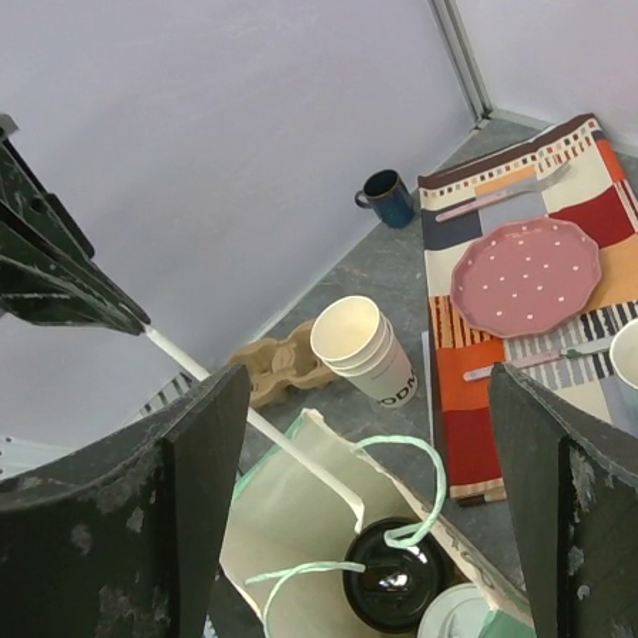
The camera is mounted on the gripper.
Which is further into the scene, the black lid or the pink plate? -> pink plate
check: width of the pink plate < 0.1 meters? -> No
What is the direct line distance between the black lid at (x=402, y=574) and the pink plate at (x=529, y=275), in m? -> 0.421
